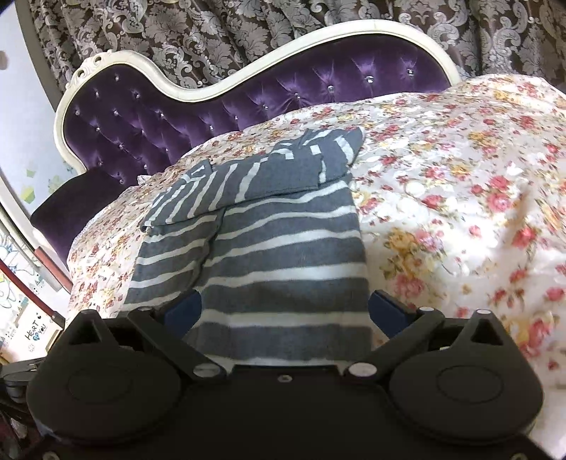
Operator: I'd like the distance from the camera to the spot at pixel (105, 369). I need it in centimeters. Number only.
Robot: 4.7
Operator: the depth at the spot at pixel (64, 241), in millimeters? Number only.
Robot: 613
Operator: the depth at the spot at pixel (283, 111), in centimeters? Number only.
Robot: 61.6
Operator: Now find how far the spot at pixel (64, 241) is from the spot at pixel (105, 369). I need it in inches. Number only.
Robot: 34.0
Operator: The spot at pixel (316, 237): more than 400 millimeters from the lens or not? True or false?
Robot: False.
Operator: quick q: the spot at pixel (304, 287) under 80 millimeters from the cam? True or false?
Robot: False.
